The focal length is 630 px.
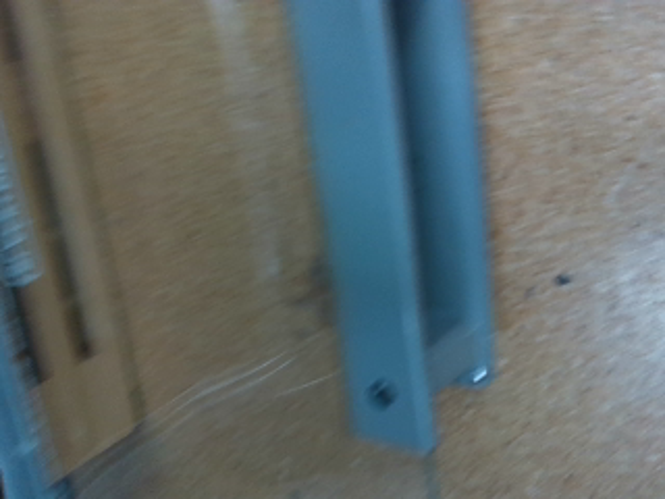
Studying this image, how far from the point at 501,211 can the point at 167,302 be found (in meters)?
0.15

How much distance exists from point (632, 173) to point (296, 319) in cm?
12.7

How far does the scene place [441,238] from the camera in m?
0.18

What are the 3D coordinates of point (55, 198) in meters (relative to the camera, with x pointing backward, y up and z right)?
(-0.256, 0.020, -0.115)

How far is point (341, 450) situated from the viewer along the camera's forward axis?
0.819ft

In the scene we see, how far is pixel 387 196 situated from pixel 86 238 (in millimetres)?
177

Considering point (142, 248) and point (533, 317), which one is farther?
point (142, 248)

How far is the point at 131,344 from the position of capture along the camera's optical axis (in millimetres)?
290

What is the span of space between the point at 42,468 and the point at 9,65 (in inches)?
5.87

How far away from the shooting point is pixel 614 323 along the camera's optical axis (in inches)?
7.33

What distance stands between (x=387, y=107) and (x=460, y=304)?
7.0 cm

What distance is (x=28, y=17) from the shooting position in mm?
243

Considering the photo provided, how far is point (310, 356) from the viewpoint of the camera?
0.24 meters

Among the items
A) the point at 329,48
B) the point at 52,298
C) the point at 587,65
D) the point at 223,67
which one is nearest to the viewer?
the point at 329,48

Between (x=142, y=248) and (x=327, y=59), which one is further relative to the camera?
(x=142, y=248)

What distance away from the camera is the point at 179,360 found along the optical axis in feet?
0.91

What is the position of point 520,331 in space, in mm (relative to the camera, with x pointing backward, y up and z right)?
(-200, -26, 56)

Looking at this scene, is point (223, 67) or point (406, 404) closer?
point (406, 404)

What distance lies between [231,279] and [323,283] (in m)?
0.04

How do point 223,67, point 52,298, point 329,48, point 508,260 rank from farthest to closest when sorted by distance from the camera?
1. point 52,298
2. point 223,67
3. point 508,260
4. point 329,48

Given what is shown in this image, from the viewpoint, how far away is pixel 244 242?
0.24 meters

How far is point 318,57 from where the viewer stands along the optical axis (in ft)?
0.45

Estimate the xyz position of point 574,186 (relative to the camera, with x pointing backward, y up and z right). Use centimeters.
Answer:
(-18.0, 1.8, 6.5)
